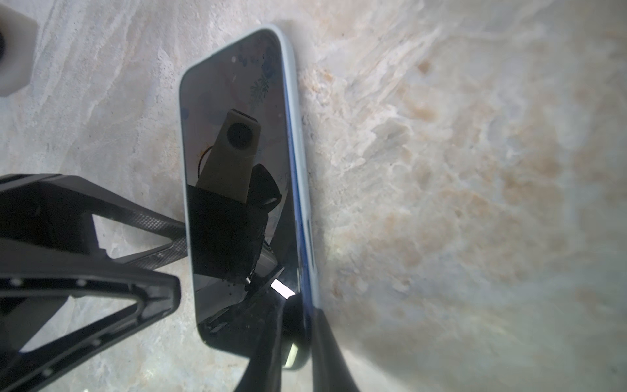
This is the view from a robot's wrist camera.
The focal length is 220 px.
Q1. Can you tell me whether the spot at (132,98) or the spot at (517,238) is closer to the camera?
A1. The spot at (517,238).

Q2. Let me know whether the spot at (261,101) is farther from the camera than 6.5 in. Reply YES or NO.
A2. NO.

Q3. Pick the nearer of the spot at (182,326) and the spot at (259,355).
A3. The spot at (259,355).

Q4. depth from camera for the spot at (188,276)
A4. 5.6 in.

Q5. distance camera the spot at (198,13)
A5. 5.3 in.

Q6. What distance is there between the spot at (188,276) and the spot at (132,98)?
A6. 5.1 in.

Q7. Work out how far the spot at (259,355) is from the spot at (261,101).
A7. 4.1 in.

